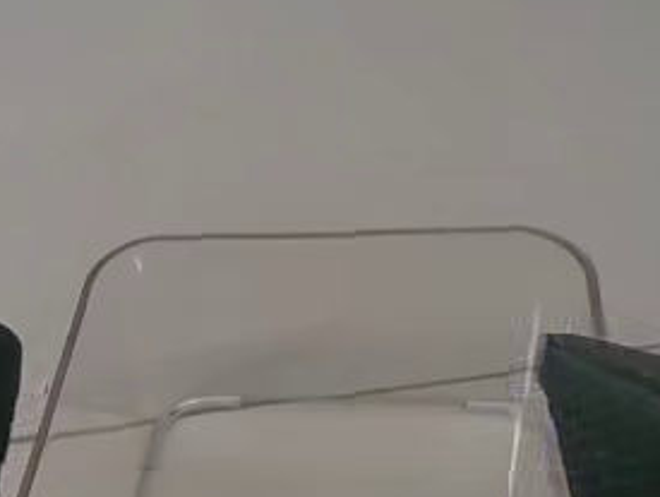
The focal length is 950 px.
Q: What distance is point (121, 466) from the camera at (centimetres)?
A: 22.1
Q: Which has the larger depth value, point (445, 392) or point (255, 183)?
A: point (255, 183)
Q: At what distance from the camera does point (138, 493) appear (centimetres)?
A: 21.7
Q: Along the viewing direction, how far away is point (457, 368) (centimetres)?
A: 23.7
